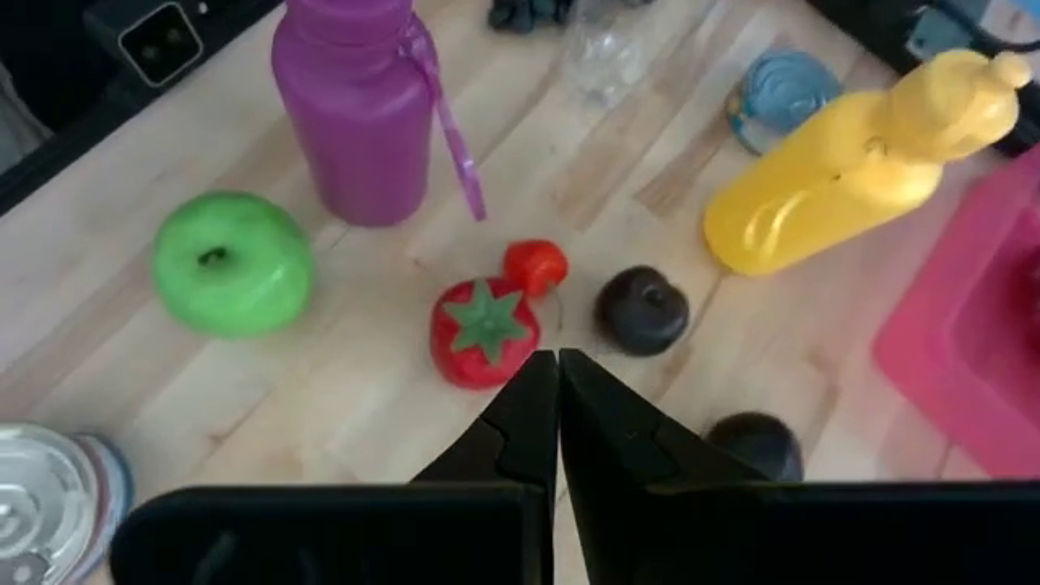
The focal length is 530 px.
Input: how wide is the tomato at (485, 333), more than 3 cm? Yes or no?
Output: Yes.
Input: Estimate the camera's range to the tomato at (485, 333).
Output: Somewhere near 28.4 cm.
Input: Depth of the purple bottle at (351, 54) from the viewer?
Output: Roughly 20.6 cm from the viewpoint.
